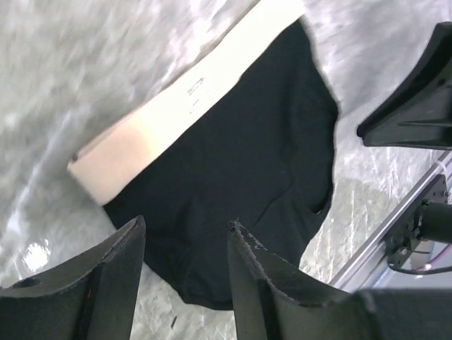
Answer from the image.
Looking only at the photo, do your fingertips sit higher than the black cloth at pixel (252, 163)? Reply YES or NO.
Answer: NO
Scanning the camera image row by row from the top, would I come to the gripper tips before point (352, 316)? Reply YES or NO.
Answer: YES
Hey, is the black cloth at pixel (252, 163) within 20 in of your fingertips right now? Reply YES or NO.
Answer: YES
